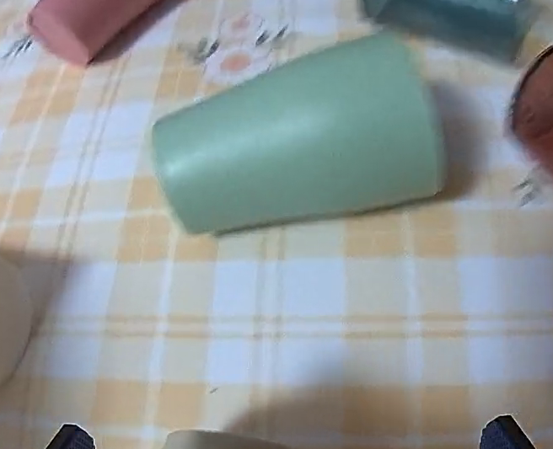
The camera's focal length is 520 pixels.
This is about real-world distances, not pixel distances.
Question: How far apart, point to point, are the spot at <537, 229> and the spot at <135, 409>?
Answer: 0.190 m

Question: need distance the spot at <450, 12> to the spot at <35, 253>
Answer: 0.248 m

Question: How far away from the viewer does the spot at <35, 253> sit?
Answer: 0.244 m

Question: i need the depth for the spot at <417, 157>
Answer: 0.183 m

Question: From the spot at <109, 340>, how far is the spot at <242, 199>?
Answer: 0.085 m

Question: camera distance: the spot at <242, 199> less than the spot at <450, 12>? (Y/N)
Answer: Y

